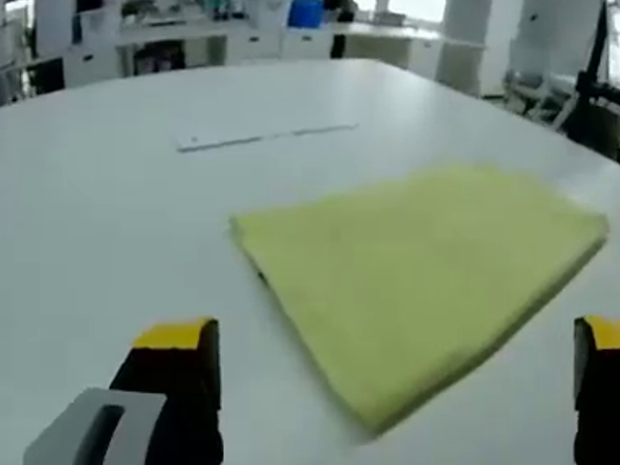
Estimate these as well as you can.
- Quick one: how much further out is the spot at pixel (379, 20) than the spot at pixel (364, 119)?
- Seen from the camera, the spot at pixel (379, 20) lies further off than the spot at pixel (364, 119) by about 133 in.
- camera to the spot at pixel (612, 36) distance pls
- Along the camera's viewing axis, the spot at pixel (612, 36) is 18 in out.
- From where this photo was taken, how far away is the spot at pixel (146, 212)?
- The distance between the camera and the spot at pixel (146, 212) comes out to 14 in.
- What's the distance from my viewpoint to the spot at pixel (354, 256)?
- From the lens, the spot at pixel (354, 256) is about 12 in away.
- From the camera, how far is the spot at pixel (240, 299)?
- From where the picture was taken, the spot at pixel (240, 299) is about 10 in away.
